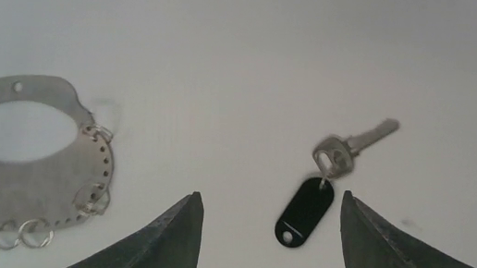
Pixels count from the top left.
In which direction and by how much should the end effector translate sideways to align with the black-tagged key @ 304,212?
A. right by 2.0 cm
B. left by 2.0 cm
A. right by 2.0 cm
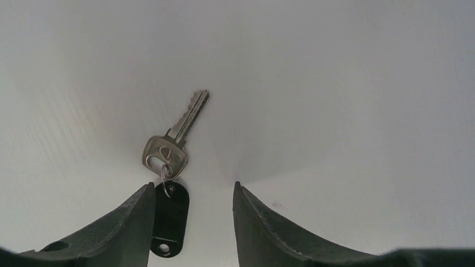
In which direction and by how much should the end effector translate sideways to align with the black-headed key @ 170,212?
left by 1.3 cm
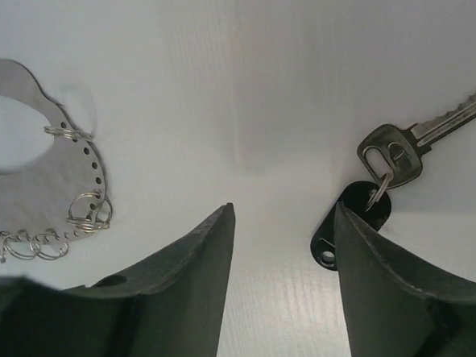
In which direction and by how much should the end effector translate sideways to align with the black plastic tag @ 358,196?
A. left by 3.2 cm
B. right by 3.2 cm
B. right by 3.2 cm
